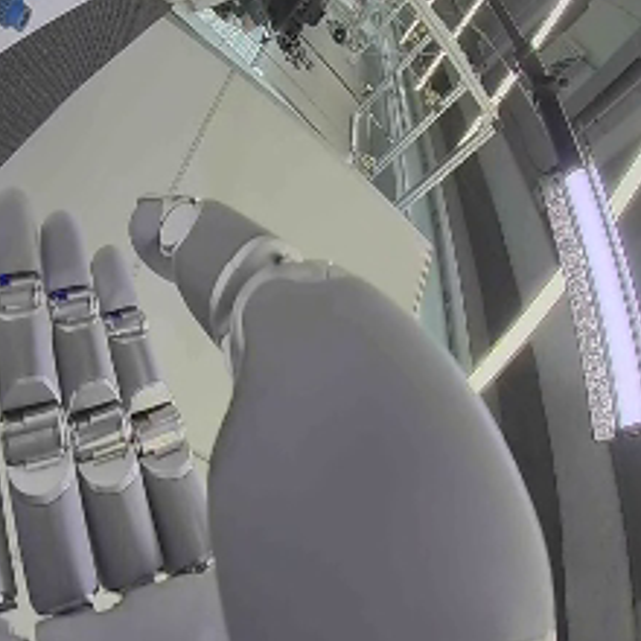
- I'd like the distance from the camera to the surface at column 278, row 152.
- 111.0 centimeters
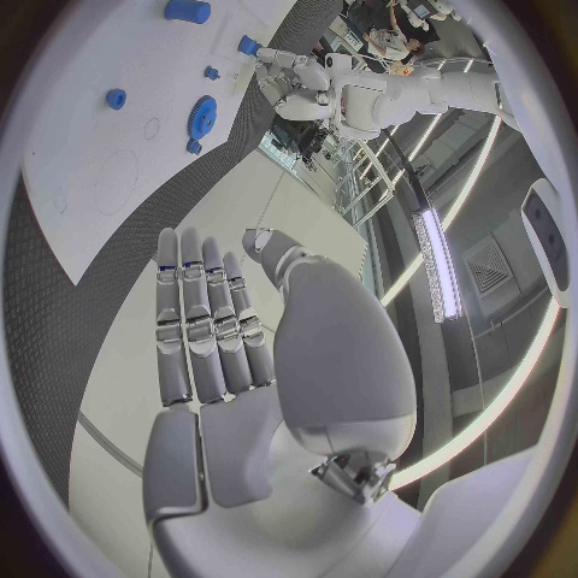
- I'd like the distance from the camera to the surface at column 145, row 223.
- 19.1 centimeters
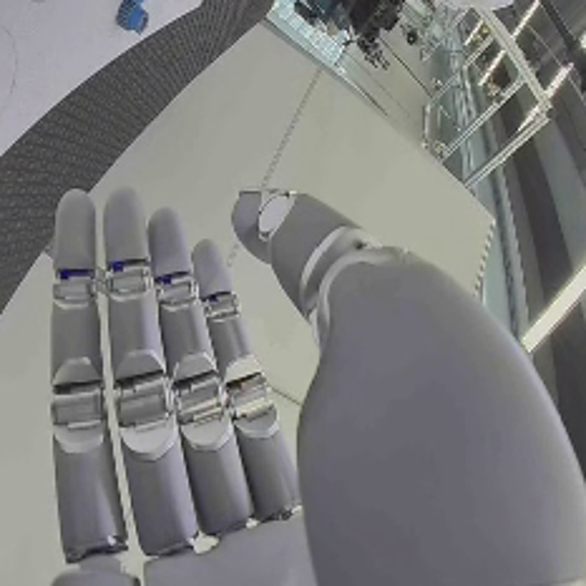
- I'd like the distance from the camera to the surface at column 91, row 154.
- 29.5 centimeters
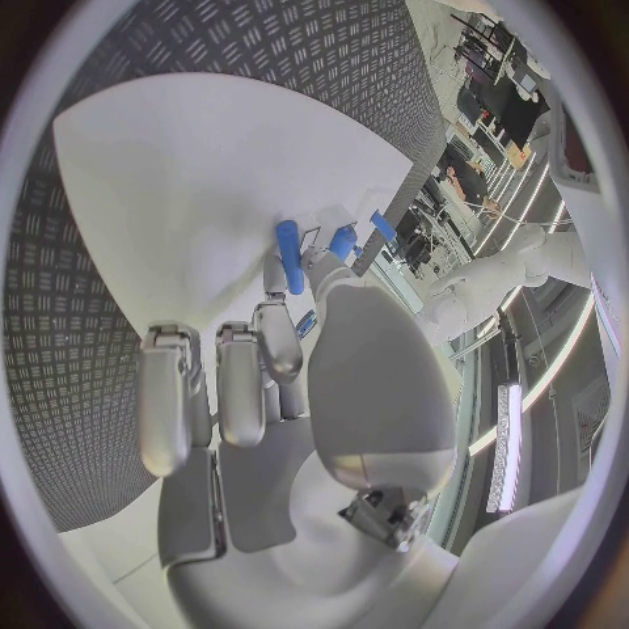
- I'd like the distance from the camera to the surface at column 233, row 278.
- 10.9 centimeters
